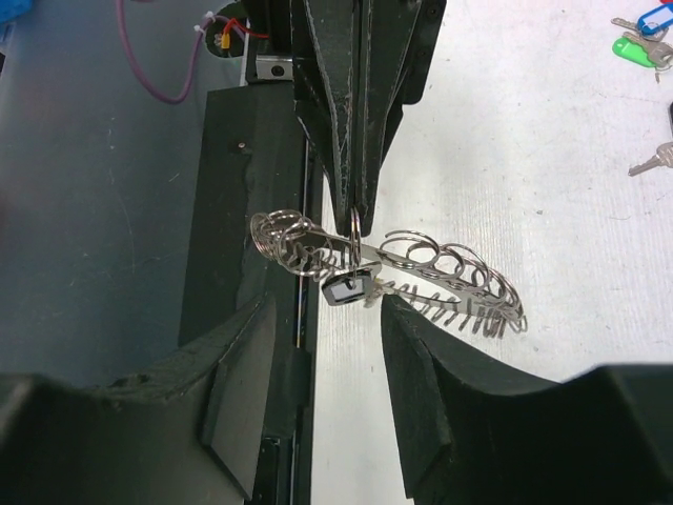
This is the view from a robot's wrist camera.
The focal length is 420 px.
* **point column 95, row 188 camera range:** 21.3 in
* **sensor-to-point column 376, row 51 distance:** 5.4 in
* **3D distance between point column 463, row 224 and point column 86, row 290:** 17.6 in
